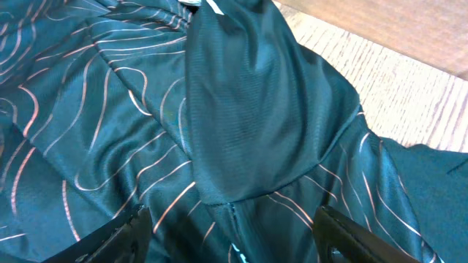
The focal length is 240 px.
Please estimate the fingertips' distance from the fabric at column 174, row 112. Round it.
Looks like 8 cm.
